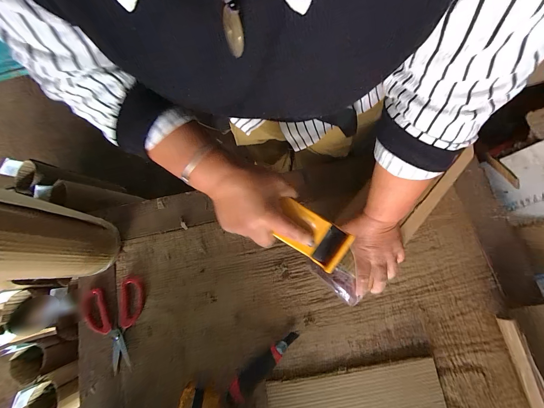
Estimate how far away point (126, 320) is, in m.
0.49
